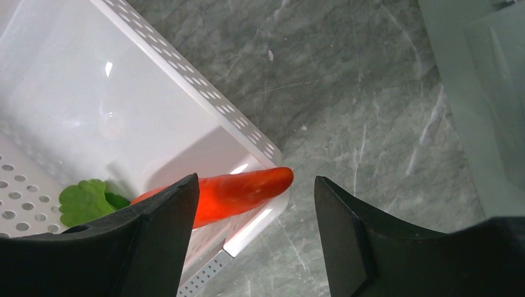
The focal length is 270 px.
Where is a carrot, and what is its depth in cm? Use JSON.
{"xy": [235, 192], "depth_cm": 15.5}
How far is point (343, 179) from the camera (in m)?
0.241
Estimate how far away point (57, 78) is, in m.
0.250
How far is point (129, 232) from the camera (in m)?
0.075
